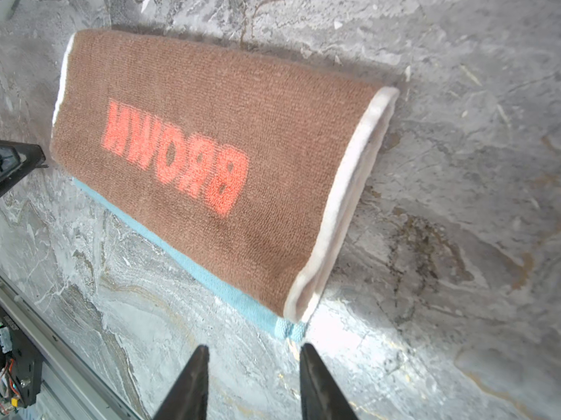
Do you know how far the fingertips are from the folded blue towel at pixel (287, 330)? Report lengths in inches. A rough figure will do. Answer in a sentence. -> Distance is 2 inches.
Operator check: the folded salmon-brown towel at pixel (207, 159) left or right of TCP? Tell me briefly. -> Left, that's it.
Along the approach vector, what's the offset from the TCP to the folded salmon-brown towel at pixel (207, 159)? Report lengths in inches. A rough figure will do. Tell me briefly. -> About 3 inches along the axis.
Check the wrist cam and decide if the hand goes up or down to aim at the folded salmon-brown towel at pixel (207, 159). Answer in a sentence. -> I'd say up.
